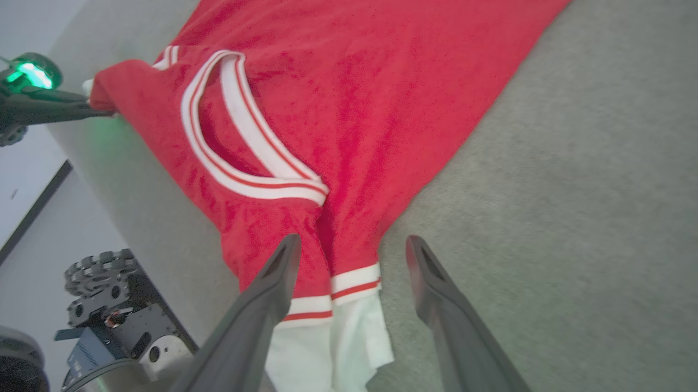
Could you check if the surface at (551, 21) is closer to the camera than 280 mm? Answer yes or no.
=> Yes
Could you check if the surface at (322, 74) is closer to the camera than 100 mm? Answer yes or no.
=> No
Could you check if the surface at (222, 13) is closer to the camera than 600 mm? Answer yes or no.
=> Yes
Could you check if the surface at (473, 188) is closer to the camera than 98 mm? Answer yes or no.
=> No
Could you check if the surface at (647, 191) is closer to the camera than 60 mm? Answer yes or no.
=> No
